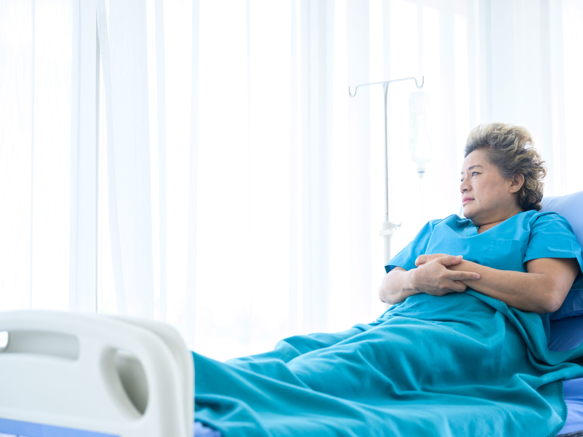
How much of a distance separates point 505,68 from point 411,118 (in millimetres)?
1259

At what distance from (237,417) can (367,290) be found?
2.03 meters

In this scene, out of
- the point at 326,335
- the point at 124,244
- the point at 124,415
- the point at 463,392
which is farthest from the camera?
the point at 124,244

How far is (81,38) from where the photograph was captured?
2.04 metres

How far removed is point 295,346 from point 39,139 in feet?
4.21

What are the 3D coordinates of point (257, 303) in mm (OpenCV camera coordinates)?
(-158, 390, 2406)

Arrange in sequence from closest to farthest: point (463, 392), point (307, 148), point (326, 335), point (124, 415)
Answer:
point (124, 415) → point (463, 392) → point (326, 335) → point (307, 148)

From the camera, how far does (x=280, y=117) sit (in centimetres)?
252

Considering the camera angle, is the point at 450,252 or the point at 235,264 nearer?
the point at 450,252

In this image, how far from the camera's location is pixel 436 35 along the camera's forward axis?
3.05 meters

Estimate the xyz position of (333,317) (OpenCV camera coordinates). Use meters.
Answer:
(0.21, 0.50, 2.65)

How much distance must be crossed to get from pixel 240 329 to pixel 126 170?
0.85m

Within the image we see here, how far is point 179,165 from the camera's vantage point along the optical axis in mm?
2223

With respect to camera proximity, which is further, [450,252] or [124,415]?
[450,252]

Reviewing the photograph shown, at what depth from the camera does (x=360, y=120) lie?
2.79m

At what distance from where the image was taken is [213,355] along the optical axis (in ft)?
7.54

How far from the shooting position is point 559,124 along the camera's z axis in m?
2.92

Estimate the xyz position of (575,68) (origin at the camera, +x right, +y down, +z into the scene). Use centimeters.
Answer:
(154, -82, 283)

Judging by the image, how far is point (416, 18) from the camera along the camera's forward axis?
299cm

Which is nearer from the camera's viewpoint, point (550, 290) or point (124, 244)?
point (550, 290)

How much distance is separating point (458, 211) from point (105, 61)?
193cm

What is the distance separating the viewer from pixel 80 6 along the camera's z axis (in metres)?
2.05

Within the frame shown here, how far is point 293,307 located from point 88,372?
184cm
